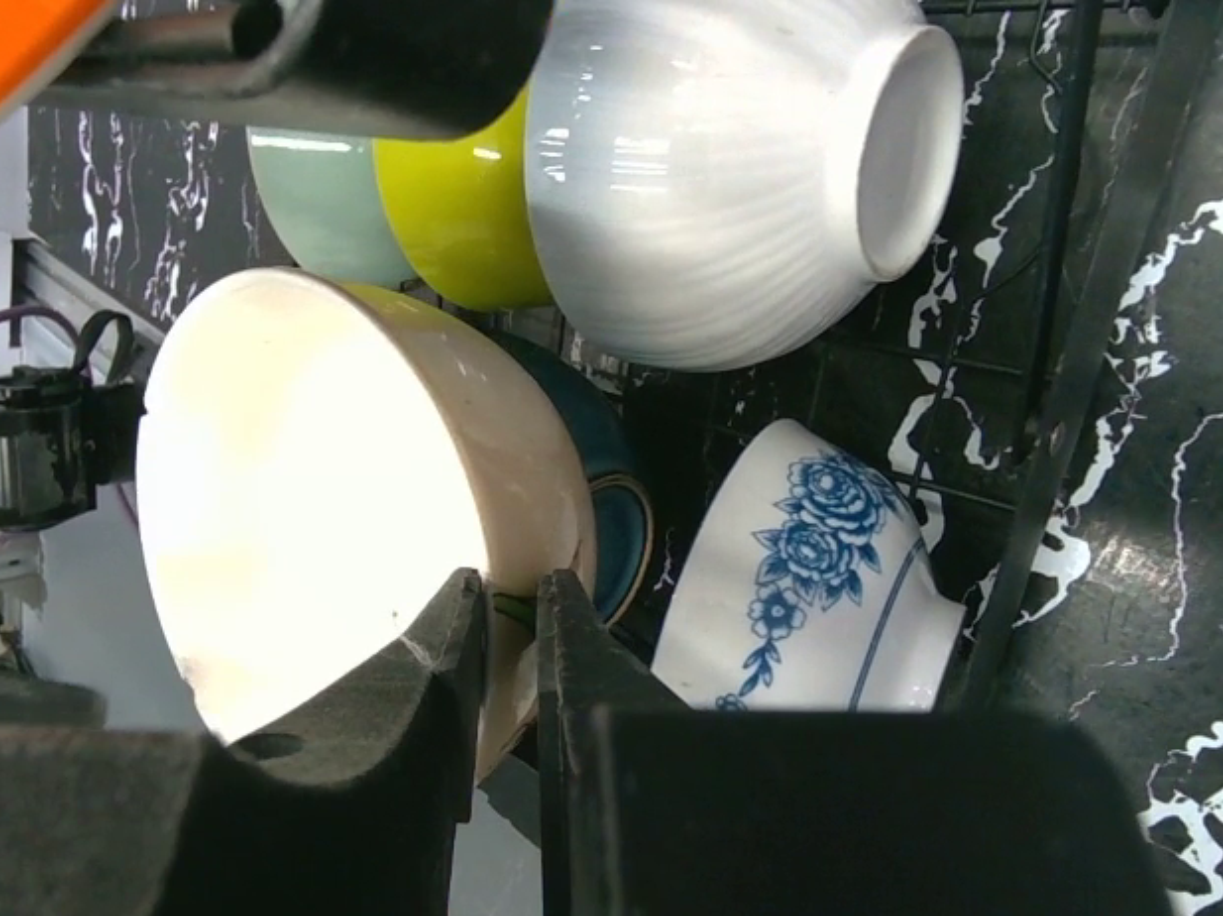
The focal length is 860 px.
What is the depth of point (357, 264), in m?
0.288
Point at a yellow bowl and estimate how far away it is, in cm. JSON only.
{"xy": [450, 183], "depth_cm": 23.2}
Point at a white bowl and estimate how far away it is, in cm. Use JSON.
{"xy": [742, 129], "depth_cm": 17.2}
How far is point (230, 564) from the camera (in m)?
0.213
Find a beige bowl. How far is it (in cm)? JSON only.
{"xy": [357, 455], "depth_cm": 20.5}
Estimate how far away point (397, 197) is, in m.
0.240
